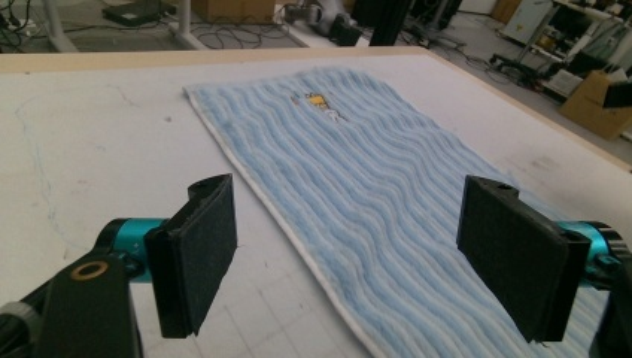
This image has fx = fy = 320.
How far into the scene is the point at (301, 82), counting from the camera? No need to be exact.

387 millimeters.

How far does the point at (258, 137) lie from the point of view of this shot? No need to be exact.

285 millimeters.

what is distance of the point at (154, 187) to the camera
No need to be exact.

215 millimeters.

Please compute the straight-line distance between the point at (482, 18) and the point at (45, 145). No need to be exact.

4821 millimeters.

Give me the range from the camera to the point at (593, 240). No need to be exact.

72 millimeters.

